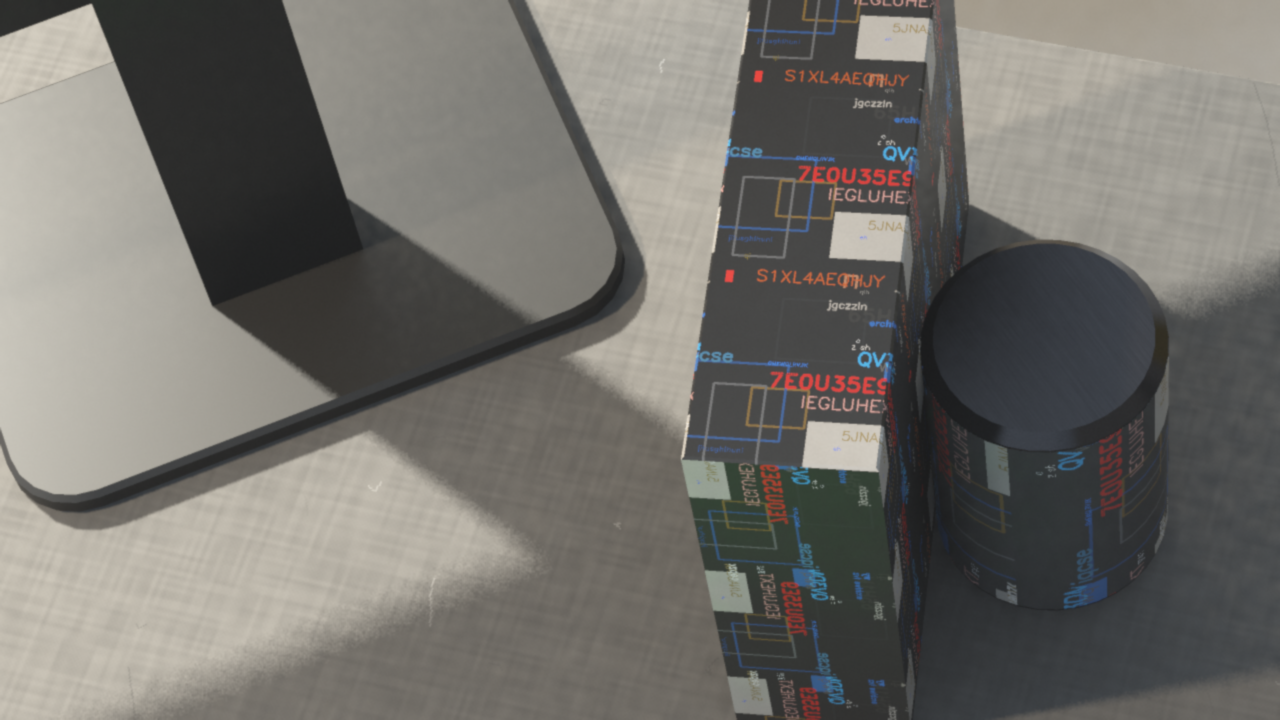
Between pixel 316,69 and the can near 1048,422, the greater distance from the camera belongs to pixel 316,69.
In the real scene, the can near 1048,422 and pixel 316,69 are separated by 34.5 cm, point to point.
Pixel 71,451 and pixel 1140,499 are 35.9 cm apart.
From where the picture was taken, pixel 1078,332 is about 113.1 cm away.
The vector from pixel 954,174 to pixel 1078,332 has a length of 11.4 cm.
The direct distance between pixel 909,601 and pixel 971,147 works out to 20.7 cm.
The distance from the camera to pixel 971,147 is 130.2 cm.
